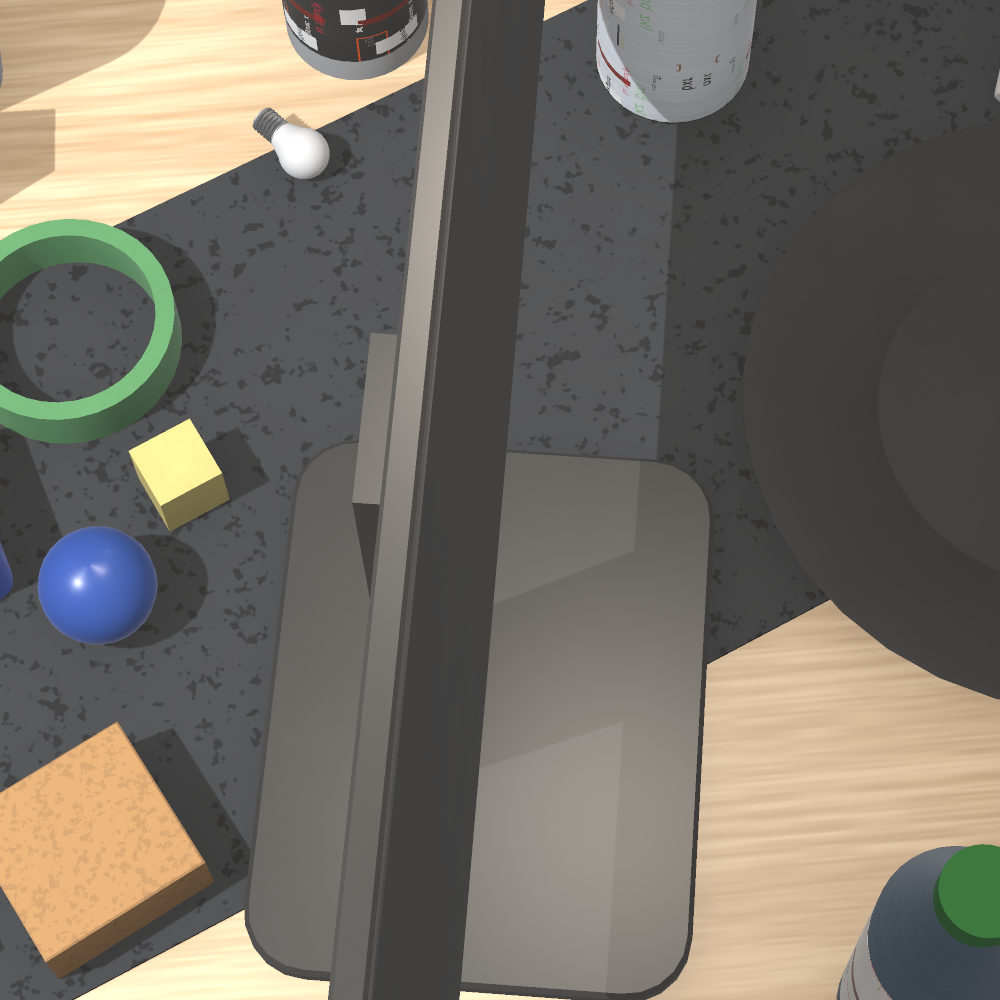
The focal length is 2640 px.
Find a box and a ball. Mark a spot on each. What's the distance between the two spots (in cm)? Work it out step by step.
Box: pixel (93, 851), depth ≈ 98.8 cm
Ball: pixel (97, 585), depth ≈ 101.3 cm
Offset in the image plane ≈ 9.9 cm
Depth offset = 101.3 - 98.8 = 2.5 cm
Total distance = √(offset in the image plane² + depth offset²) = √(9.9² + 2.5²) = 10.2 cm
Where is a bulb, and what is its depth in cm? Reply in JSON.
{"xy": [293, 144], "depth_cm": 111.3}
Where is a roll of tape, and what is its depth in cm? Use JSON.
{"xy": [145, 375], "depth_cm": 107.0}
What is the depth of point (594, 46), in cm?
115.3
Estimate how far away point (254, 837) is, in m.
1.011
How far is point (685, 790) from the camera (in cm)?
101.4
